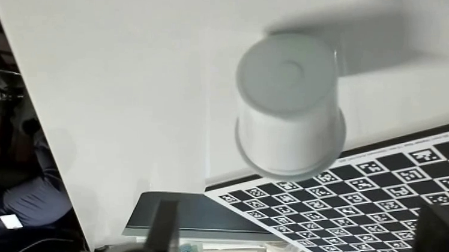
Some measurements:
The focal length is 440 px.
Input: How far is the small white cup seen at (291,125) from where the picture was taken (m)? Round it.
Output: Maybe 0.16 m.
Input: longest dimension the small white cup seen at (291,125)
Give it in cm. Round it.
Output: Maybe 6 cm.
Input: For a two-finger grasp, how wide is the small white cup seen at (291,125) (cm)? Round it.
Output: Looks like 4 cm.
